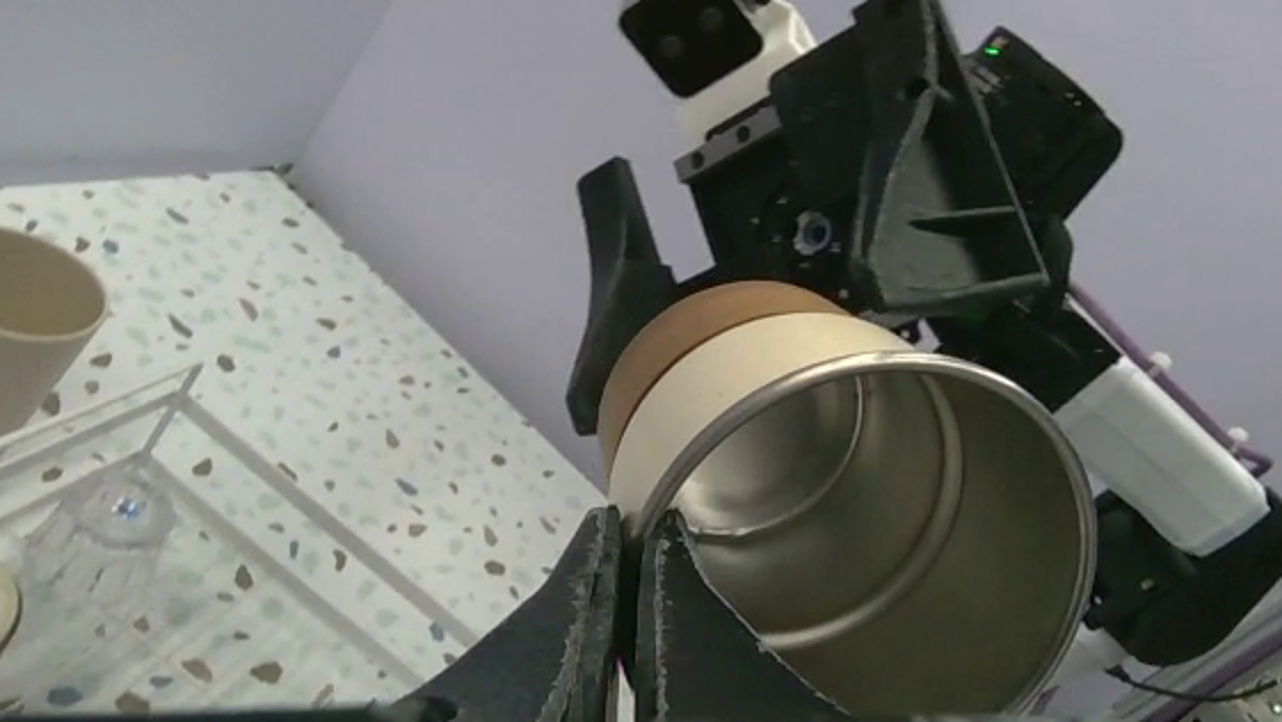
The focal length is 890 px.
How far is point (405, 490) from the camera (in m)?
0.739
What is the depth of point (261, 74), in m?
0.852
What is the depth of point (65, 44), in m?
0.652
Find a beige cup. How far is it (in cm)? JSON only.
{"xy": [23, 305], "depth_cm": 50.3}
